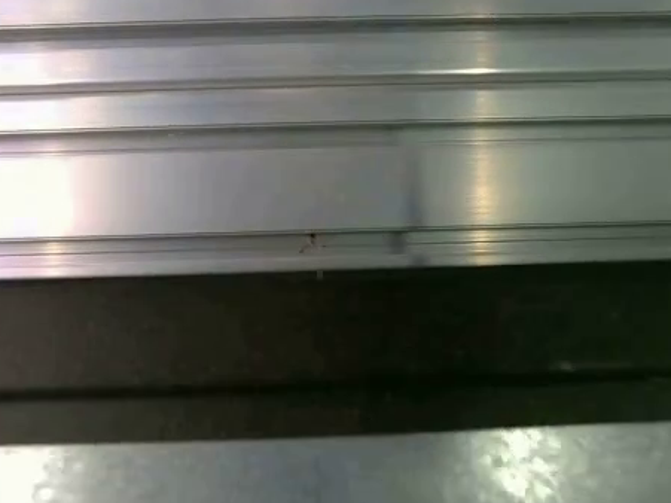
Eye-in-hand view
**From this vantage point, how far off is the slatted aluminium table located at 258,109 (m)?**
Maybe 0.207 meters.

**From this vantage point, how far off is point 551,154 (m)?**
Maybe 0.210 meters.

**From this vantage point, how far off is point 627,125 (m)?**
Maybe 0.213 meters.

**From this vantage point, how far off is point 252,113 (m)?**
Maybe 0.206 meters.

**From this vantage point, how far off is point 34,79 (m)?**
Maybe 0.201 meters.

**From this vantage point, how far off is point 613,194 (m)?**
Maybe 0.211 meters.

